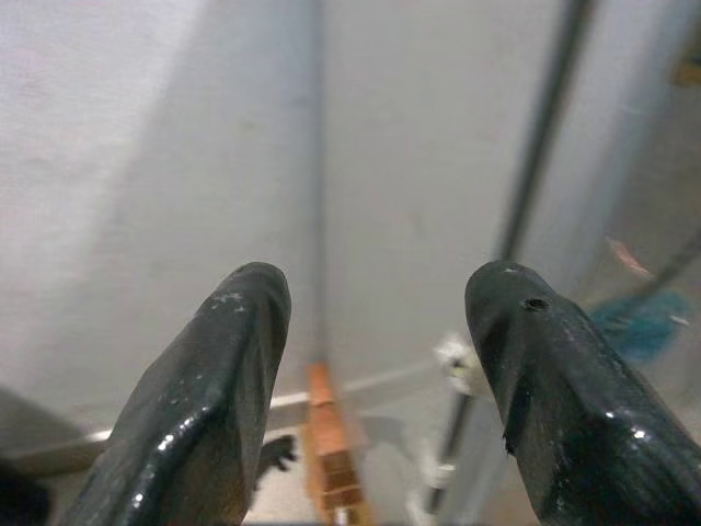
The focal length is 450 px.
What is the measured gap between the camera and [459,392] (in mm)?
253

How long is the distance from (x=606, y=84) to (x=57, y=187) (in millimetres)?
622

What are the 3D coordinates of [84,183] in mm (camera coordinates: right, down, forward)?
(-342, -104, 565)

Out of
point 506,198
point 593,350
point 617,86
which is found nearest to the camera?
point 593,350

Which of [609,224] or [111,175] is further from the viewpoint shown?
[111,175]

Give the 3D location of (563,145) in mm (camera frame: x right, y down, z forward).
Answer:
(70, -40, 145)

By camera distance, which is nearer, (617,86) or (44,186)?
(617,86)

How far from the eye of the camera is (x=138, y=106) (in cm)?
53.3

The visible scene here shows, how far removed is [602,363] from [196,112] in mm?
580

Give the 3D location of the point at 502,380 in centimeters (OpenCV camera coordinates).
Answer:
(2.8, 2.2, 8.3)

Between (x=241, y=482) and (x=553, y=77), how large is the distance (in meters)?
0.143

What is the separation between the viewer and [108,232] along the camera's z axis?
61.0 cm

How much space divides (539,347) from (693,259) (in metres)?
0.162

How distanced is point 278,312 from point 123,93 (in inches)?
21.53

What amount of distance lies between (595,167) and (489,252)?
59 millimetres

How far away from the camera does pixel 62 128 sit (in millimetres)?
524

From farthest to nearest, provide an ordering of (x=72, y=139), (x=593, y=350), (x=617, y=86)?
(x=72, y=139) → (x=617, y=86) → (x=593, y=350)

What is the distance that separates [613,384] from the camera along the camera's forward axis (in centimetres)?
6.0

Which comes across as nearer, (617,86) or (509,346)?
(509,346)

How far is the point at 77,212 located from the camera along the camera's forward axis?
22.90 inches

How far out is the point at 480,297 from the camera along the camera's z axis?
0.093m

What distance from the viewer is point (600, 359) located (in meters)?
0.063

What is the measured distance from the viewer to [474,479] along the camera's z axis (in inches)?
10.77
